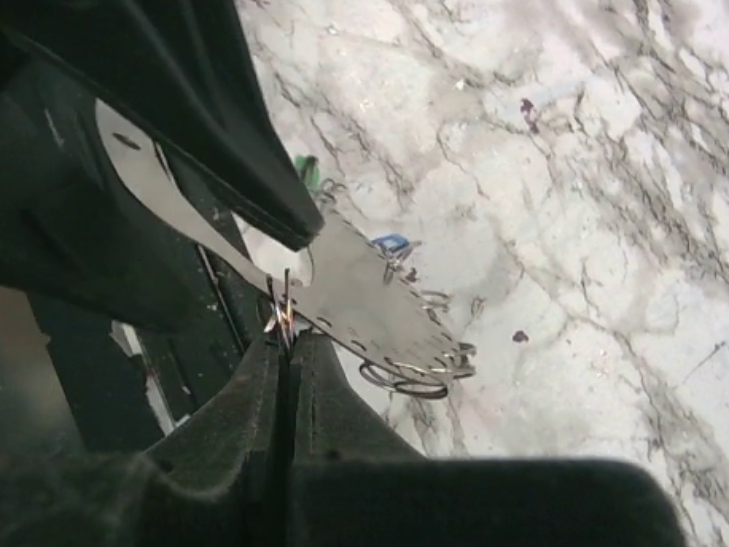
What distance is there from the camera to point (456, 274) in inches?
16.22

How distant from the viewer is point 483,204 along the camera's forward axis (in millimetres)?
415

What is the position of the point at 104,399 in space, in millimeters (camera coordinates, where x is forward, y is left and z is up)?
(413, 176, -86)

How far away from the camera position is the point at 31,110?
0.43 m

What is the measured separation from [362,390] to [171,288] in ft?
0.85

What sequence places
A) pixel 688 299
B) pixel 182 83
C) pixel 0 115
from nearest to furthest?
1. pixel 182 83
2. pixel 0 115
3. pixel 688 299

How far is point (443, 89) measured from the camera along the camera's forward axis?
0.42 m

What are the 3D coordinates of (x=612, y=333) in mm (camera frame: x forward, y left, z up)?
(405, -156, -38)

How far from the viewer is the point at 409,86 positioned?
0.42m

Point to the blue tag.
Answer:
[392,244]

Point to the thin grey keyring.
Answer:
(284, 304)

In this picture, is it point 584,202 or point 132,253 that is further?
point 584,202

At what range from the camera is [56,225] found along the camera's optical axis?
0.454ft

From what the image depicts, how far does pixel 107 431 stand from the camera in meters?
0.41

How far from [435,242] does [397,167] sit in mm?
56

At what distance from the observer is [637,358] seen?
40.3cm

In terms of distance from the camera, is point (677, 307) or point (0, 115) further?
point (677, 307)

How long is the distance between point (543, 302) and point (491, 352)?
46 millimetres

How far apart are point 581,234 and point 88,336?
1.102ft
